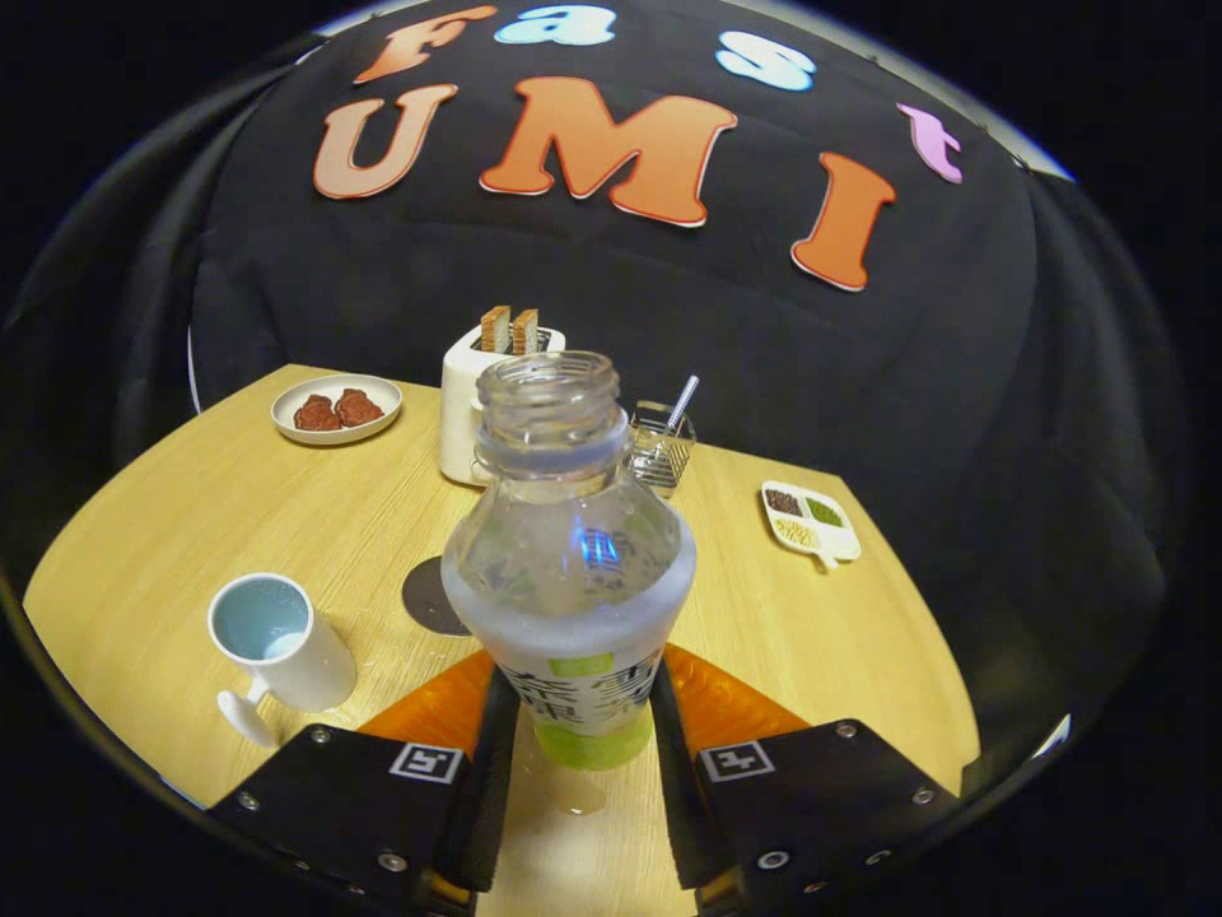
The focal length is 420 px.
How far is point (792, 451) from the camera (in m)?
0.670
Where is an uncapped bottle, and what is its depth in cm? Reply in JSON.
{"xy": [569, 562], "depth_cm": 8.0}
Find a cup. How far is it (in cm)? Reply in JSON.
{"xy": [276, 641], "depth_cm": 21.9}
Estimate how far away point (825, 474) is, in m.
0.669
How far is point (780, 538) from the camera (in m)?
0.457
